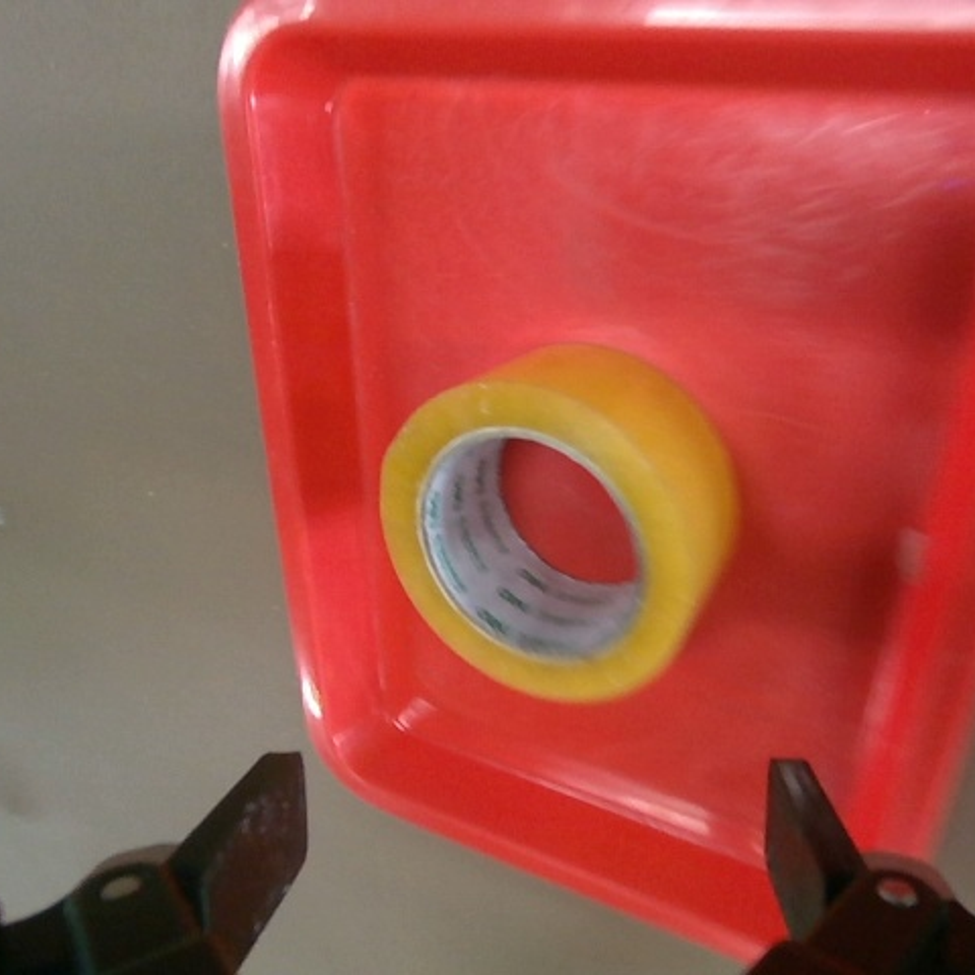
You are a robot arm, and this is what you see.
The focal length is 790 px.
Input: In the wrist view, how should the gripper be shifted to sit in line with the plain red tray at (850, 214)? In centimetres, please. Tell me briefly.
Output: Jog 8.2 cm to the right and 12.9 cm up.
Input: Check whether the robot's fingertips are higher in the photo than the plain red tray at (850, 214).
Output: No.
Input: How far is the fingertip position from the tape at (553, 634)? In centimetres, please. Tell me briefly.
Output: roughly 11.3 cm
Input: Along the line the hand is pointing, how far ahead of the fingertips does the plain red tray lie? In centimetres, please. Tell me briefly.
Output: Estimated 6.7 cm.
